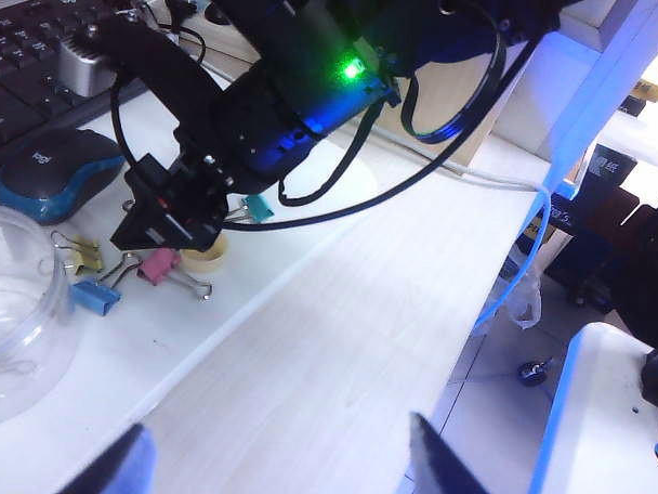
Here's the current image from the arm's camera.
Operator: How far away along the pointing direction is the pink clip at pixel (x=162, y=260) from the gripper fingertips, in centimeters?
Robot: 21.9 cm
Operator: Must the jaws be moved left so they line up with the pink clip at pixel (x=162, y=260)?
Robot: Yes
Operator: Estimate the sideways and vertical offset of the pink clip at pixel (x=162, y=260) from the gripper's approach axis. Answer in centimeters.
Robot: Left 10.5 cm, down 9.8 cm
